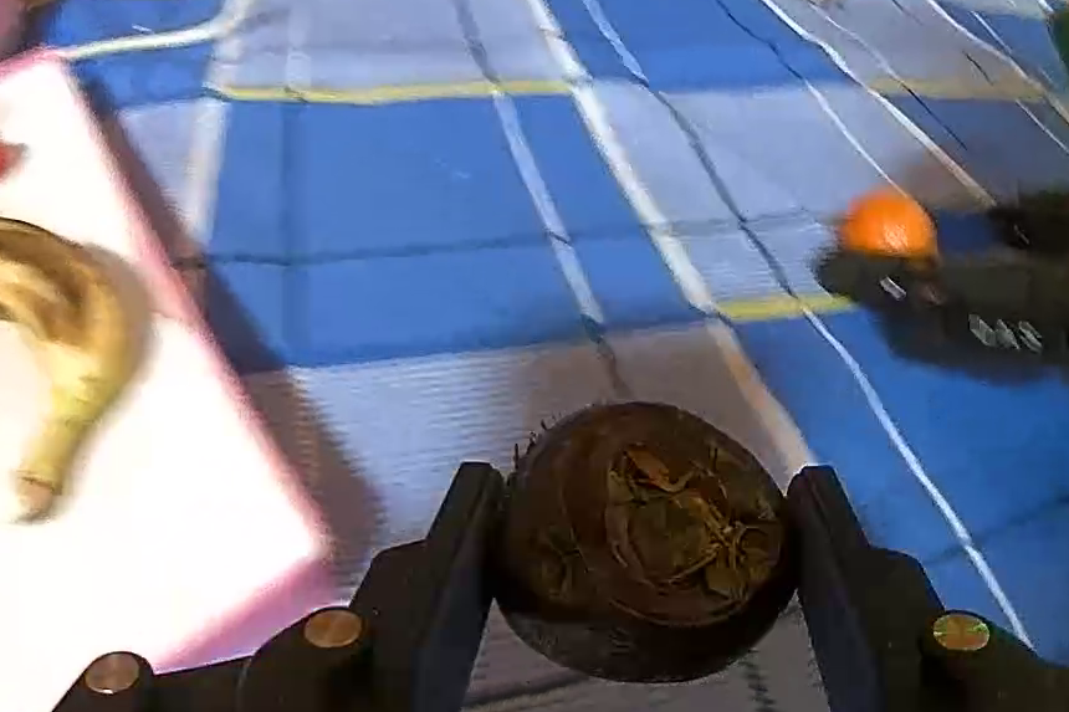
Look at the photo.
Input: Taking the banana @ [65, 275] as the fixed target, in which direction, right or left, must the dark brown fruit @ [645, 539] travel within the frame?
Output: left
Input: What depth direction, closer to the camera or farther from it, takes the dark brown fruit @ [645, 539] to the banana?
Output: farther
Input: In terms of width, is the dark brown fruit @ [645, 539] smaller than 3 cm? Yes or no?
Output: no
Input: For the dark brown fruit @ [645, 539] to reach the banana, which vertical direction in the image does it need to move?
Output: up
